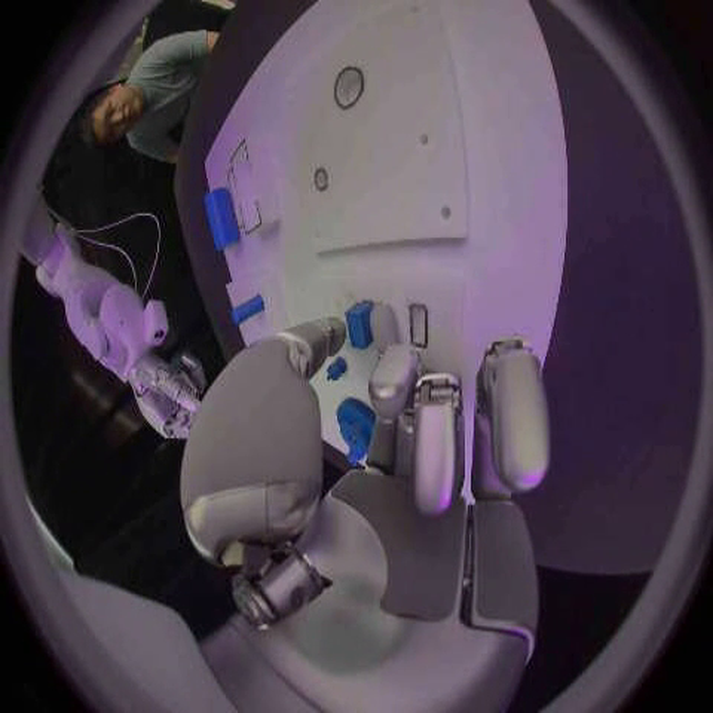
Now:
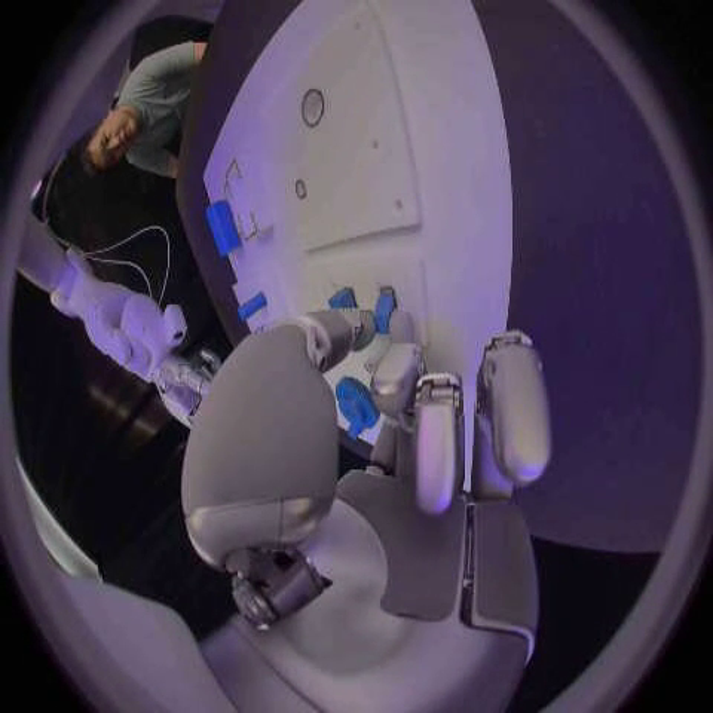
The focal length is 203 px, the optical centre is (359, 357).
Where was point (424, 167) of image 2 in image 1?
[477, 176]
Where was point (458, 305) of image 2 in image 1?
[496, 334]
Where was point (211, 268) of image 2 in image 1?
[204, 263]
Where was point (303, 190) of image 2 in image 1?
[325, 181]
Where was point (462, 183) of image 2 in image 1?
[517, 202]
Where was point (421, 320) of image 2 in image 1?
[453, 346]
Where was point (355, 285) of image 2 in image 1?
[378, 299]
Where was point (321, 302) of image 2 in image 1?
[331, 314]
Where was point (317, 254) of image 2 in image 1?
[332, 258]
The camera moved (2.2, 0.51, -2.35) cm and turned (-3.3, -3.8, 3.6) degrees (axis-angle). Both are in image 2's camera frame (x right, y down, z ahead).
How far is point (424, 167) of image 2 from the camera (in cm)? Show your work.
In image 1: (477, 176)
Lens distortion: too large to triangulate
Depth ≈ 8.9 cm
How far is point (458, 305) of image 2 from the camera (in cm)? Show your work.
In image 1: (496, 334)
Lens distortion: too large to triangulate
Depth ≈ 11.8 cm
